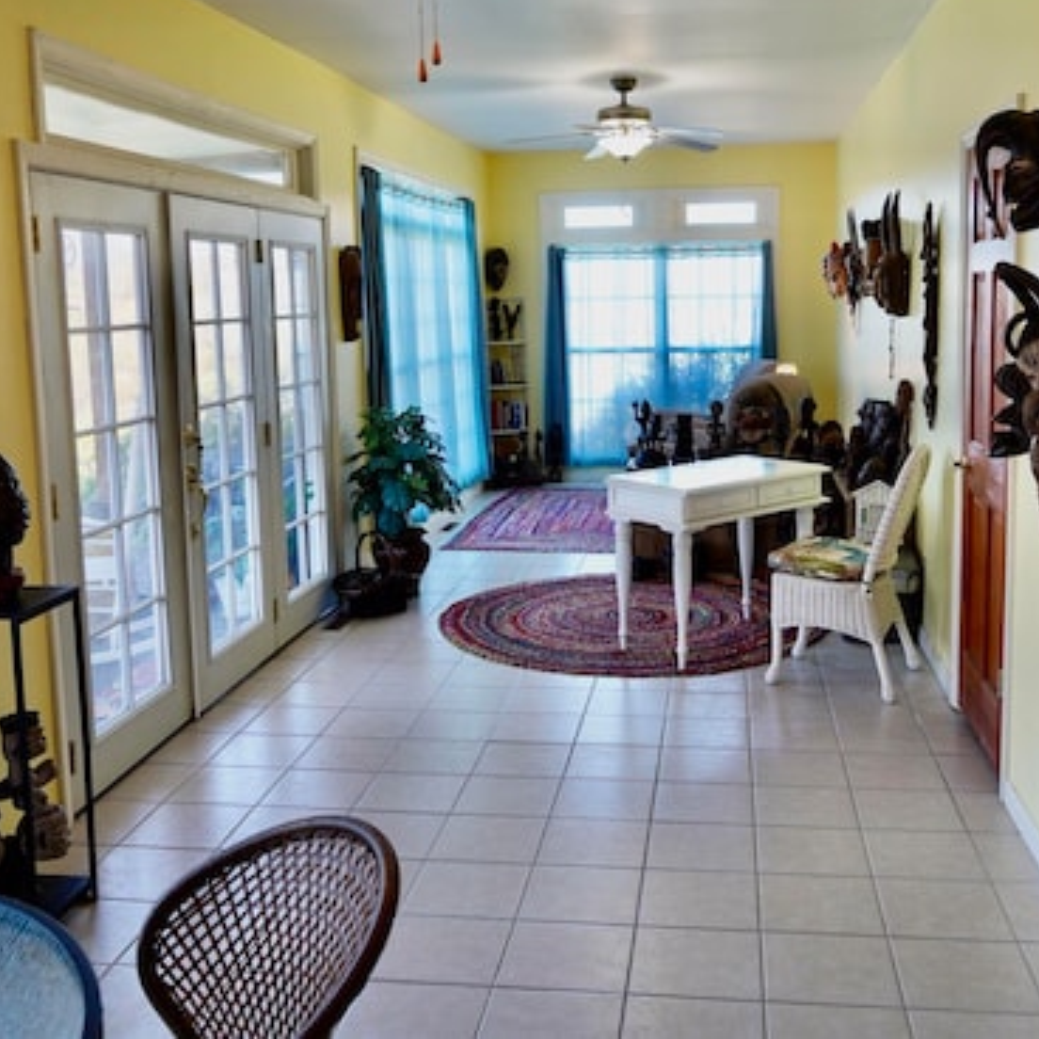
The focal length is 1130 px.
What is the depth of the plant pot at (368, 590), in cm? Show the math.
Opposite edges: (334, 597), (412, 592)
Physical size ≈ 37.7 cm
Apparent size = √((412 - 334)² + (597 - 592)²) = 78 px
Distance = focal length × physical size / apparent size = 1130 × 37.7 / 78 = 546.2 cm
